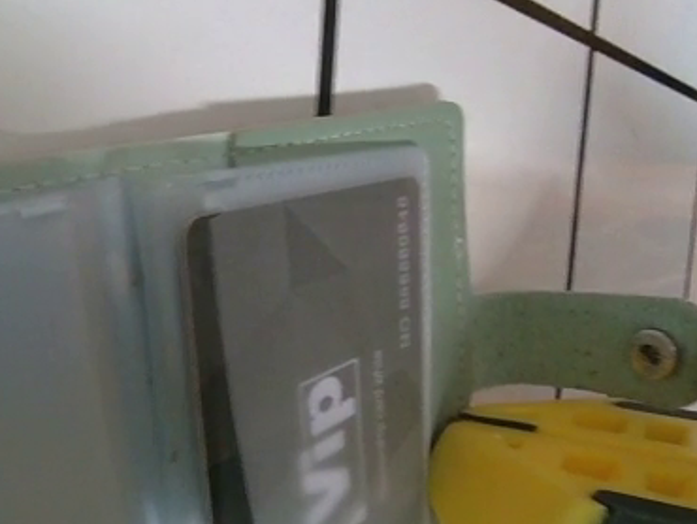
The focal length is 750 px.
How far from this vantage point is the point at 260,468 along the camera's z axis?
0.111m

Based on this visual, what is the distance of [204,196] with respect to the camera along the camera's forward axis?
0.103 metres

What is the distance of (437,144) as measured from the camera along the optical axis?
15.0 cm

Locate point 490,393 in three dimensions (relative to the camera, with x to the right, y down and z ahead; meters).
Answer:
(0.033, 0.031, 0.175)

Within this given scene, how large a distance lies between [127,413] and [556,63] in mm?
139

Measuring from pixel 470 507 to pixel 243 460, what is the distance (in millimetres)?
52

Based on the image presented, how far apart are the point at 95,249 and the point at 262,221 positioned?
26 mm

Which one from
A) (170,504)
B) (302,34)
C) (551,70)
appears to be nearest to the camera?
(170,504)

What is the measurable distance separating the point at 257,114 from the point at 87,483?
0.059 m

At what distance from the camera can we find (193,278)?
0.101 metres

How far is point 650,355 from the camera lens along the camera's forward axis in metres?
0.146

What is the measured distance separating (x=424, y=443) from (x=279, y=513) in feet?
0.132

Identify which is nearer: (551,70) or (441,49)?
(441,49)

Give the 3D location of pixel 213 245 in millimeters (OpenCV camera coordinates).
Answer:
(-19, -2, 103)

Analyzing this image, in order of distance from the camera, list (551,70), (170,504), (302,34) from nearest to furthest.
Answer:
1. (170,504)
2. (302,34)
3. (551,70)

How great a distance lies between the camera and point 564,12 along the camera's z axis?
7.36 inches

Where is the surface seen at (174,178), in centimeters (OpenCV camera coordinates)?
(-2.4, -1.1, 10.1)

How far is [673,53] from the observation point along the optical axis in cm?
24.5

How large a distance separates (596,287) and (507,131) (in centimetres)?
6.8

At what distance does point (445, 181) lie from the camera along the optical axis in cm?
15.2

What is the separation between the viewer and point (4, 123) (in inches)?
3.36

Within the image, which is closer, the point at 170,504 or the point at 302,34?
the point at 170,504

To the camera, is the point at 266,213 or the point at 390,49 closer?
the point at 266,213
